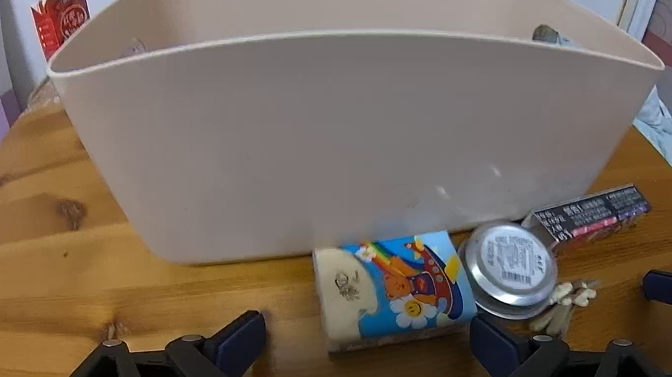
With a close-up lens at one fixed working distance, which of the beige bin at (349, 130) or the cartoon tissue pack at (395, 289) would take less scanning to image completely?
The cartoon tissue pack
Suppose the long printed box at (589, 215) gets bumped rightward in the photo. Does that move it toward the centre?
No
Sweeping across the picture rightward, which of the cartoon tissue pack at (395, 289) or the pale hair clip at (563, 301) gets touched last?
The pale hair clip
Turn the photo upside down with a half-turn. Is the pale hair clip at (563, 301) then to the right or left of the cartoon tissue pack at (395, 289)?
Left
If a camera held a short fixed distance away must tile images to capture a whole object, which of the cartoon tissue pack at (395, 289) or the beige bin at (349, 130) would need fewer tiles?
The cartoon tissue pack
